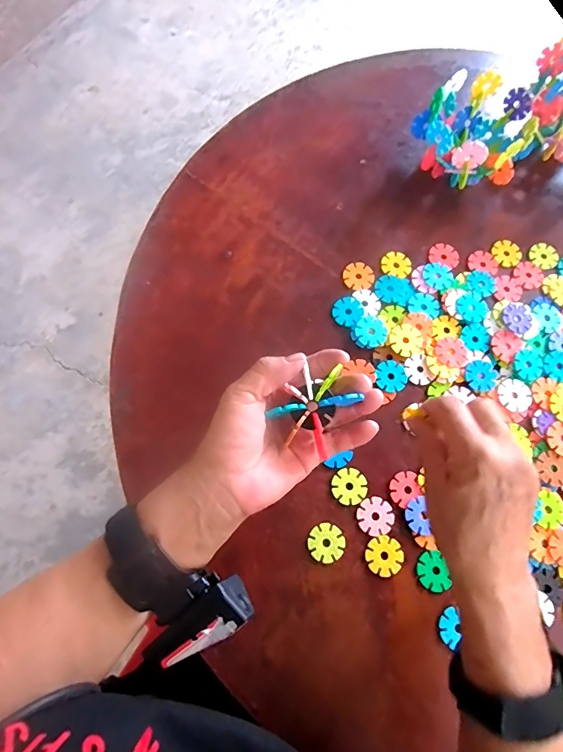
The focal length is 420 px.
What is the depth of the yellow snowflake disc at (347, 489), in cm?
37.7
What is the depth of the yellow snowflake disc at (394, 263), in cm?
45.1
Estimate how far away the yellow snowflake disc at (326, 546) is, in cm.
36.2
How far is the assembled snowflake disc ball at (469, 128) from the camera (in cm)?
45.9
